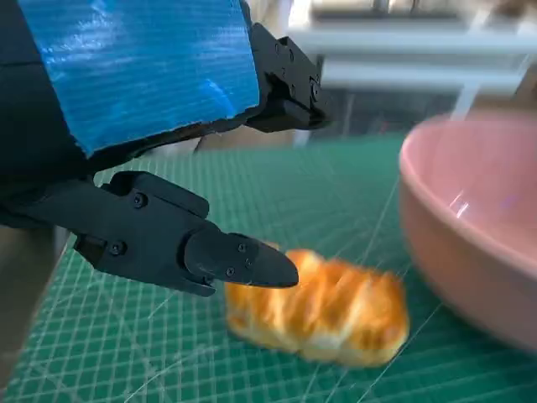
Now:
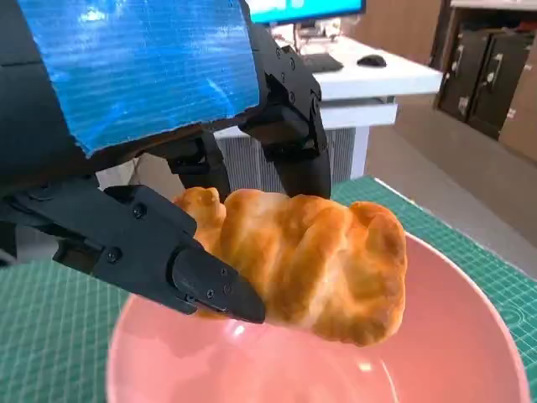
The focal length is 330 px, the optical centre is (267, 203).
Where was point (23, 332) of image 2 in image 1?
[231, 200]
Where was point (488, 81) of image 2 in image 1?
out of view
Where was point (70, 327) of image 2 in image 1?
[269, 202]
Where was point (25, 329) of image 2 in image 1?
[231, 198]
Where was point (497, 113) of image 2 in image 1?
out of view
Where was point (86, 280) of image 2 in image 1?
[267, 170]
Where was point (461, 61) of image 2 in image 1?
out of view
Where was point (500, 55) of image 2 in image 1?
out of view
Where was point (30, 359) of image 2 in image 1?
[246, 218]
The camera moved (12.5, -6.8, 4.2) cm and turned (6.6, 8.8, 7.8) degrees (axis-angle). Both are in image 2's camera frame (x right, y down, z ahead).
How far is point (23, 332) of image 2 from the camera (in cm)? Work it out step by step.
Match in image 1: (231, 200)
Lens distortion: small
Without the rotation = (231, 200) rotated by (-6.6, -8.8, -7.8) degrees = (181, 247)
Parallax in x = 181 - 23 = 158 px
Pixels from centre = 181 - 267 = -86 px
Depth = (focal length × move right - pixels from centre × move ahead) / parallax = (330 × 12.5 - (-86) × 4.2) / 158 = (4125 - (-361.2)) / 158 = 4486.2 / 158 = 28.4 cm
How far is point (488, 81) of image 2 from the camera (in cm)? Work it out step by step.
Match in image 1: out of view, so can't triangulate
Estimated depth ≈ 209.2 cm
